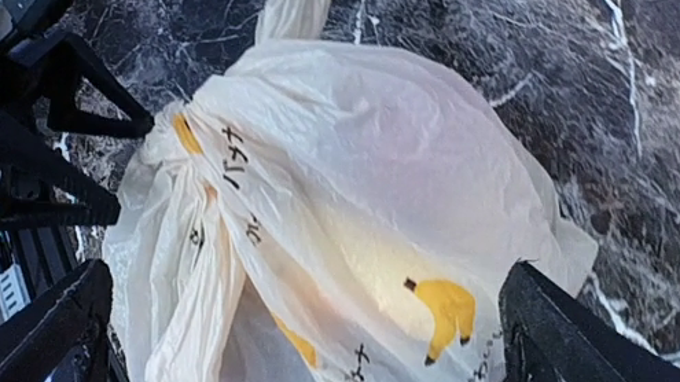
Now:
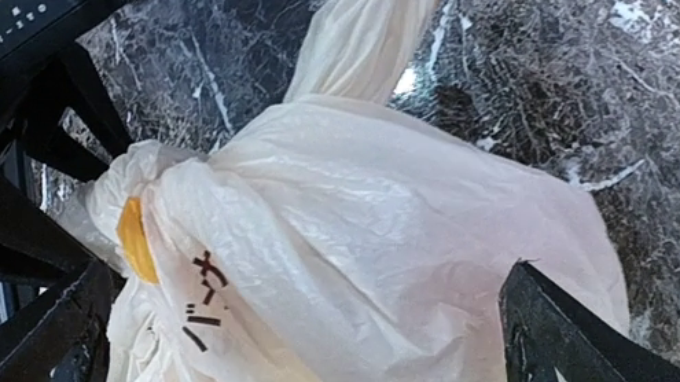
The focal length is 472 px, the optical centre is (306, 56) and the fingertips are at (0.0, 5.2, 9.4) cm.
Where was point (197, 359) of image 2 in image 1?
[235, 201]
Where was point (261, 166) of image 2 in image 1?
[254, 70]
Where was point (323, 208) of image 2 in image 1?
[300, 76]
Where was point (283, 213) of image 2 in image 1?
[276, 82]
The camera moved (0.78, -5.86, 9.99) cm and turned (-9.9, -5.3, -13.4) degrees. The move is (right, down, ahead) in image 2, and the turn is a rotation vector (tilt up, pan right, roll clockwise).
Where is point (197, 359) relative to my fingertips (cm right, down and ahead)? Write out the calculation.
Same point in image 1: (235, 201)
Lens distortion: too large to triangulate
Depth by eye ~ 10.3 cm
Right of the camera ~ -2.8 cm
Down from the camera ~ 7.9 cm
From the fingertips = (right, down, depth) - fingertips = (-2.8, 7.9, 10.3) - (0.0, 5.2, 9.4) = (-2.8, 2.7, 0.9) cm
Would closing now pinch that exact spot? no
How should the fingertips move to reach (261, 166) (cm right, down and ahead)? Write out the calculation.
Same point in image 1: (254, 70)
Lens distortion: small
With the camera's turn undone = (254, 70) rotated by (9.9, 5.3, 13.4) degrees = (305, -19)
Disparity in y = -19 - 166 = -185 px
Pixels from centre = -19 - 56 = -75 px
Depth = (focal length * move down - pixels from centre * move ahead) / disparity = (472 * (-5.86) - (-75) * 9.99) / (-185) = (-2765.92 - (-749.25)) / (-185) = -2016.67 / (-185) = 10.9 cm
Right of the camera = (x - centre x) * depth / focal length = (261 - 306) * 10.9 / 472 = -1.0 cm
Down from the camera = (y - centre y) * depth / focal length = (166 - 56) * 10.9 / 472 = 2.5 cm
From the fingertips = (right, down, depth) - fingertips = (-1.0, 2.5, 10.9) - (0.0, 5.2, 9.4) = (-1.0, -2.7, 1.5) cm
Would closing now pinch that exact spot? no
